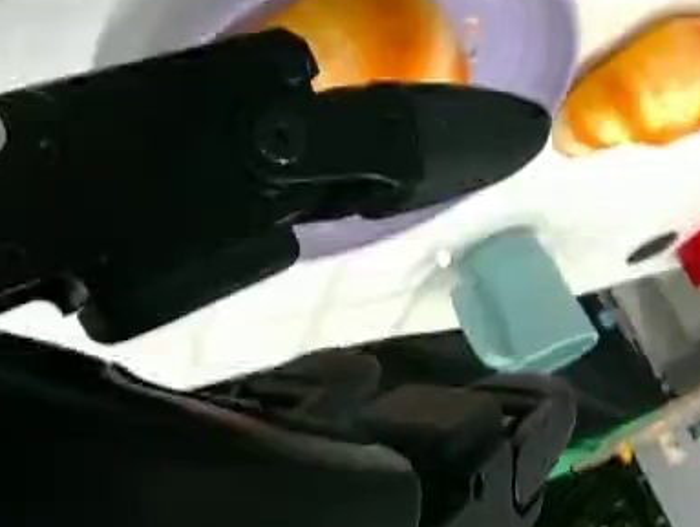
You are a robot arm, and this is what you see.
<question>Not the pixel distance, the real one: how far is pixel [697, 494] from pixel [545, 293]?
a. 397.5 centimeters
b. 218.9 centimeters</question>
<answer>b. 218.9 centimeters</answer>
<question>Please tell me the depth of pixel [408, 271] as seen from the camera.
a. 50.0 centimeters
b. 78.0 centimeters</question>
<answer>a. 50.0 centimeters</answer>
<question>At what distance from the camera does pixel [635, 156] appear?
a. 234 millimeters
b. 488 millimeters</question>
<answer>b. 488 millimeters</answer>
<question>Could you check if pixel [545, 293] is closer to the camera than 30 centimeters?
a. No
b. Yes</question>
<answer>a. No</answer>
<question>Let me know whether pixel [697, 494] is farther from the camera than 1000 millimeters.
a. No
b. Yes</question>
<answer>b. Yes</answer>
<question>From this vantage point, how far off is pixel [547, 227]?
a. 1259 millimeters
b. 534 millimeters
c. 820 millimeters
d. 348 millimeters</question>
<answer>b. 534 millimeters</answer>
